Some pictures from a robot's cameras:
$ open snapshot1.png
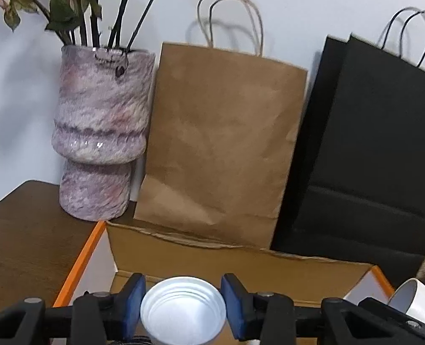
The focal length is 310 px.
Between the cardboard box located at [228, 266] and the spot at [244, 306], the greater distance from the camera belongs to the cardboard box located at [228, 266].
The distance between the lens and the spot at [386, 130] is 14.3 in.
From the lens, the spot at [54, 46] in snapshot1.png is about 17.5 in away.
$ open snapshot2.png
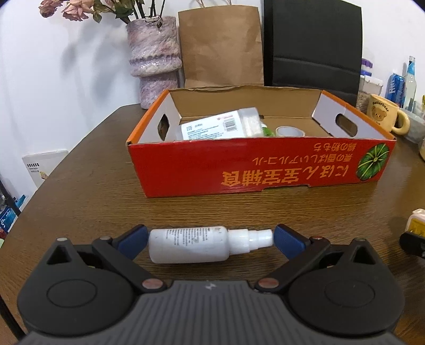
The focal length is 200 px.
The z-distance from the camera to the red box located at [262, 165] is 7.5 in.
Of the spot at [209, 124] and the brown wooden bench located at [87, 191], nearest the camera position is the spot at [209, 124].
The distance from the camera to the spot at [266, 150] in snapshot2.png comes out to 7.0 in.
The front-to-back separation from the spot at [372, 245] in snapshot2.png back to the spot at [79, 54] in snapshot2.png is 12.3 in.
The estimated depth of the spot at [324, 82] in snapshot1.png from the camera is 15.6 in.
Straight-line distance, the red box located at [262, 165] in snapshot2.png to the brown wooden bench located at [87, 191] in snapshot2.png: 8.8 in.
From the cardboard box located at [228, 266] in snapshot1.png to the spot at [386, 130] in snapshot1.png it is 10.5 in.
